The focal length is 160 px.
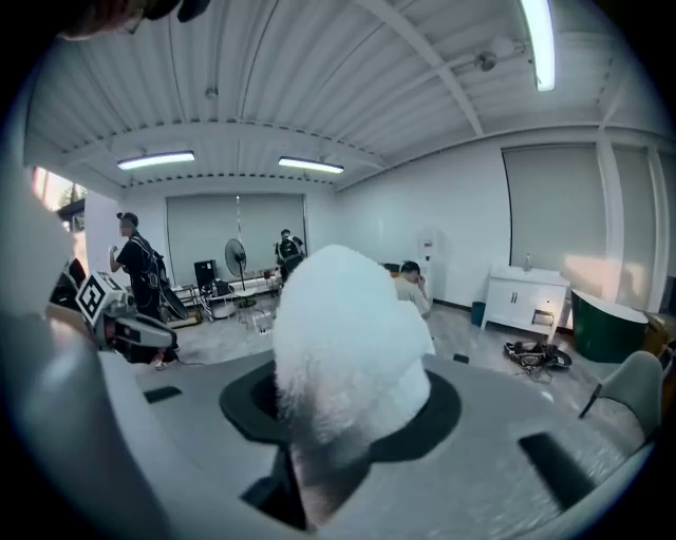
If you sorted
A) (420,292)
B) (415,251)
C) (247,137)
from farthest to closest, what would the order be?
(415,251), (247,137), (420,292)

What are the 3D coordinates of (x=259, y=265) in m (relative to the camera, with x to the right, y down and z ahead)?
(-2.185, 0.010, 4.062)

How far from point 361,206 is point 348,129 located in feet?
7.05

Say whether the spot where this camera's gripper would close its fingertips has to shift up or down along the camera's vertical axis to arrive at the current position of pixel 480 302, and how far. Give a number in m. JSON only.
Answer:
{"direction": "down", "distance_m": 0.516}

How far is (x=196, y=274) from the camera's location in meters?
2.68

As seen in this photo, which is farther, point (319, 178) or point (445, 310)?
point (319, 178)

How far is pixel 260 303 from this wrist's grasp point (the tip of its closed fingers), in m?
3.86

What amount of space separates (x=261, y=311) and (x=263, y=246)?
189.6cm

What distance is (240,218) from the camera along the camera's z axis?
364.4 centimetres

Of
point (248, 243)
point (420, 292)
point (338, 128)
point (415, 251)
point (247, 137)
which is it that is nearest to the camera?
point (420, 292)

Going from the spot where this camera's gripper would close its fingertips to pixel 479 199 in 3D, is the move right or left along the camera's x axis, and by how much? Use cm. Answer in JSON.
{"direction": "right", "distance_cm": 215.0}

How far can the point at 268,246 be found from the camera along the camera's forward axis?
13.579 feet

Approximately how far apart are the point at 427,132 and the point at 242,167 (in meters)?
3.66

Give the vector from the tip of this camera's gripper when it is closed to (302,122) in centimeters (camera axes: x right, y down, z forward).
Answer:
(-52.1, -208.2, 168.6)

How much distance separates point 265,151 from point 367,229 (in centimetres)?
287.0

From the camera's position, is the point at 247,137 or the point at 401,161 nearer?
the point at 247,137

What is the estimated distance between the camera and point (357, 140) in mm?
2348

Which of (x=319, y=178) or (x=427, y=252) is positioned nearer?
(x=427, y=252)

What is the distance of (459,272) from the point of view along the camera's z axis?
2.32 m

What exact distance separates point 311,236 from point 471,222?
151.00 inches

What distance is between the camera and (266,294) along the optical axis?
3997mm

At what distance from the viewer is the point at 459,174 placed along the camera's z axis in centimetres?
203.1

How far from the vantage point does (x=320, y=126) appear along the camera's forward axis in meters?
1.91

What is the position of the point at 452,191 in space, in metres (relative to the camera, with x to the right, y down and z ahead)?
(1.892, -1.234, 2.203)

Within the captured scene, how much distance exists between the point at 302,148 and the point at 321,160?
91.4cm

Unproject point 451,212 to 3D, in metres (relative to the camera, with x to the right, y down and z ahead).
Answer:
(1.883, -0.883, 2.291)

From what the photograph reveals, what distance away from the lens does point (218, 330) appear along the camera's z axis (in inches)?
84.56
